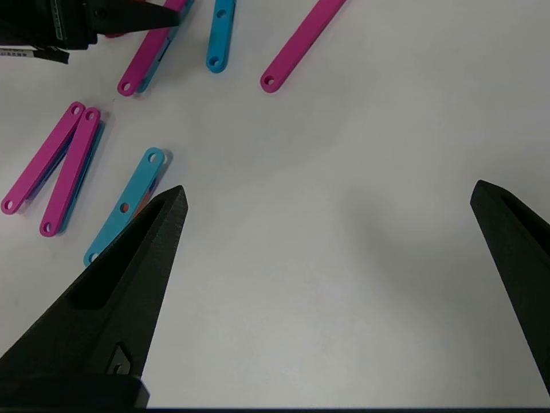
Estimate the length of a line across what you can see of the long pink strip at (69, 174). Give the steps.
True span ≈ 12.9 cm
Endpoints: (46, 236), (95, 108)
Span in pixels = √((95 - 46)² + (236 - 108)²) = 137 px
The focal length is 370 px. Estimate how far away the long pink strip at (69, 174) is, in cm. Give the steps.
Distance = focal length × true span / span in pixels = 370 × 12.9 / 137 = 34.8 cm
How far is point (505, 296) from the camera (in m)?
0.247
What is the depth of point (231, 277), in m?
0.296
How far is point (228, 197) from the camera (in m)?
0.314
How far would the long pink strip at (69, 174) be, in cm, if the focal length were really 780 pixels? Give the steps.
Distance = focal length × true span / span in pixels = 780 × 12.9 / 137 = 73.4 cm
